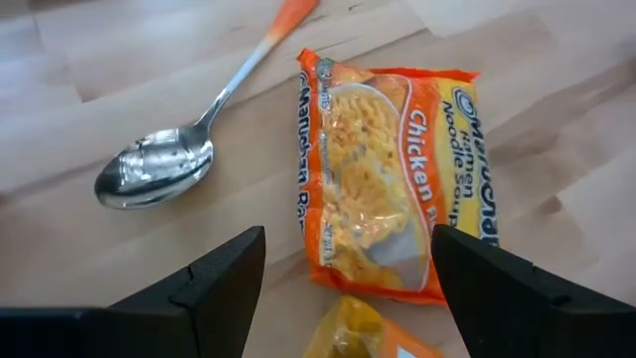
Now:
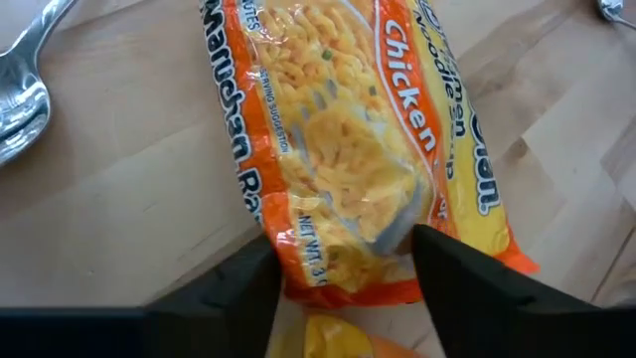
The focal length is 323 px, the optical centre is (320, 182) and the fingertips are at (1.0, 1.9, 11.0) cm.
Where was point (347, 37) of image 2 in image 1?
[380, 119]
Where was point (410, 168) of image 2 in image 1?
[405, 209]
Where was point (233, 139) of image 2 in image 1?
[299, 171]
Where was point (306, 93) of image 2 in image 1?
[347, 150]
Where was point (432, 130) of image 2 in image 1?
[431, 187]
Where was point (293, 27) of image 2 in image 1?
[348, 110]
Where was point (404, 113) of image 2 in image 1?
[410, 172]
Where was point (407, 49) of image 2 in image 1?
[425, 130]
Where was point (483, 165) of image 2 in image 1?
[486, 224]
